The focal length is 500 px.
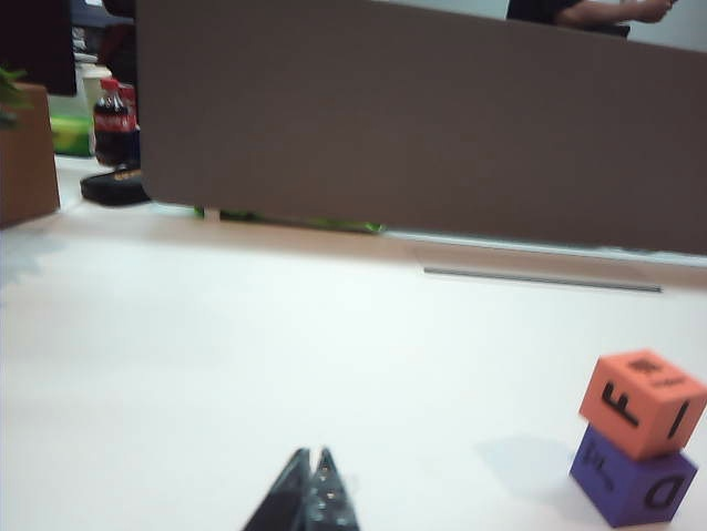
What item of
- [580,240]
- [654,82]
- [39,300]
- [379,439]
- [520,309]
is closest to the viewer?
[379,439]

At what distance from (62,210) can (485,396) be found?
0.667 metres

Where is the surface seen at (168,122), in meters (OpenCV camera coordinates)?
(-0.266, -0.207, 0.736)

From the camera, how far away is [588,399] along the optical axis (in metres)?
0.360

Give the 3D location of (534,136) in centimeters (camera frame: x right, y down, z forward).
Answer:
(27.7, -19.7, 76.8)

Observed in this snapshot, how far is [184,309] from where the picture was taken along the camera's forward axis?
1.771 ft

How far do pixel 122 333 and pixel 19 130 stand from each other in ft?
1.159

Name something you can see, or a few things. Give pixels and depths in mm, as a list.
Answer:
- cola bottle [111,120]: 984 mm

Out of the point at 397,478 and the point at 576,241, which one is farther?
the point at 576,241

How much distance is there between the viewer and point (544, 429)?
0.428 m

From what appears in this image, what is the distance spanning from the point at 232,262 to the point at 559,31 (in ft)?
1.828

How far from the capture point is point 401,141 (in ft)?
2.495

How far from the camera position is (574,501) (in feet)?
1.171

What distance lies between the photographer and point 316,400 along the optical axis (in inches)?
16.76

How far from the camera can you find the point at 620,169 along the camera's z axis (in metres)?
0.796

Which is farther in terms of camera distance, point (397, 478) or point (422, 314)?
point (422, 314)

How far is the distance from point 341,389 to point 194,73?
508 millimetres

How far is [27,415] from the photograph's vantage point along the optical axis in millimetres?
374
